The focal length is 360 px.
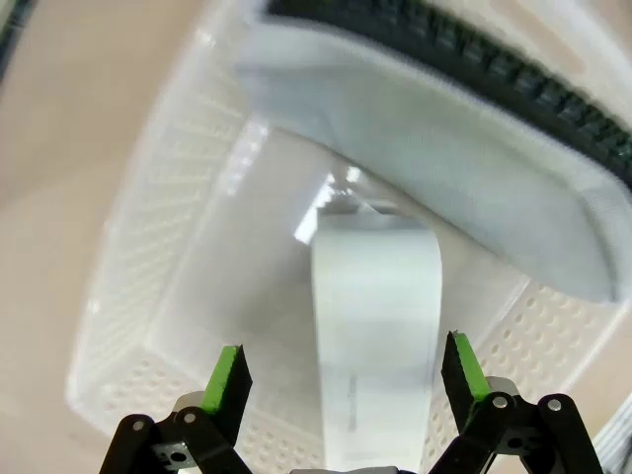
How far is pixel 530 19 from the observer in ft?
0.518

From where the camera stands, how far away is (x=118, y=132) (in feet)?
0.614

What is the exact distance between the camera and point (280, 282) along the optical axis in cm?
20.3

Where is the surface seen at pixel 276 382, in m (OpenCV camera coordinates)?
(-0.026, 0.091, 0.220)

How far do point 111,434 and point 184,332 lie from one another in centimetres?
8.2

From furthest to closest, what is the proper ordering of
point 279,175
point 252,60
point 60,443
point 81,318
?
point 60,443 → point 81,318 → point 279,175 → point 252,60

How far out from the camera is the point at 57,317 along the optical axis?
222 millimetres

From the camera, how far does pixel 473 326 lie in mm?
203

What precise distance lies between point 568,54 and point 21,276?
1.388 ft

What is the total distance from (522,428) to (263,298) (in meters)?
0.156

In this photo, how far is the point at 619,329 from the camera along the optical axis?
0.202 metres

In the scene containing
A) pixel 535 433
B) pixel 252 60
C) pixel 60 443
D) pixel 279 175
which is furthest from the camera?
pixel 60 443

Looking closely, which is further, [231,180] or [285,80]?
[231,180]

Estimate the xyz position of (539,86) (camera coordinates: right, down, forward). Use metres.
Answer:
(0.061, -0.042, 0.078)

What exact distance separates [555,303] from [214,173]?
198 millimetres

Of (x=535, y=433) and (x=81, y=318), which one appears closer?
(x=535, y=433)

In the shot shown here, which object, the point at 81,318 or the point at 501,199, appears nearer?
the point at 501,199

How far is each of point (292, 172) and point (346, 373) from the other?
10.6 cm

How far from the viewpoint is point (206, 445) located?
0.081 m

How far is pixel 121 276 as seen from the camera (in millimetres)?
146

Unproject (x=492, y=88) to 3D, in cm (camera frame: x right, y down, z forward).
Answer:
(4.7, -4.1, 8.1)

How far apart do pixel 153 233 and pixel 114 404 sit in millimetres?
105

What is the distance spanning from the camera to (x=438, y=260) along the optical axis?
126 mm
